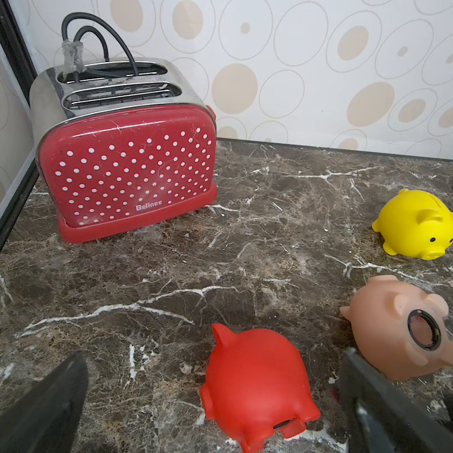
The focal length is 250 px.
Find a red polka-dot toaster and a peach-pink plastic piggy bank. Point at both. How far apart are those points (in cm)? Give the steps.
Red polka-dot toaster: at (125, 131), depth ~ 31.2 cm
Peach-pink plastic piggy bank: at (395, 315), depth ~ 30.5 cm
Difference in the image plane ~ 38.8 cm
Depth difference = 31.2 - 30.5 = 0.7 cm
Total distance = sqrt(difference in the image plane**2 + depth difference**2) = sqrt(38.8**2 + 0.7**2) = 38.8 cm
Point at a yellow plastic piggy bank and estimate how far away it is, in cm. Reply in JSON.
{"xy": [417, 225], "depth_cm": 42.0}
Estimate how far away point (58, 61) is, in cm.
52.3
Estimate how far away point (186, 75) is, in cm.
55.3
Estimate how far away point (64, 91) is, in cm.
32.8
